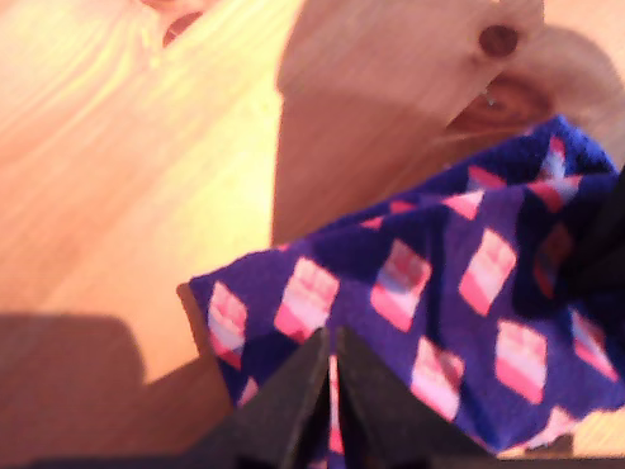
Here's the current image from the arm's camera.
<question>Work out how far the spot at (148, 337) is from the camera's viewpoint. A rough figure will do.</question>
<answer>20cm</answer>
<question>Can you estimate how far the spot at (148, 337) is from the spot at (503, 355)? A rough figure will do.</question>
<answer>12cm</answer>
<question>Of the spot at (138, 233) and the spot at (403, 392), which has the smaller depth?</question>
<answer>the spot at (403, 392)</answer>
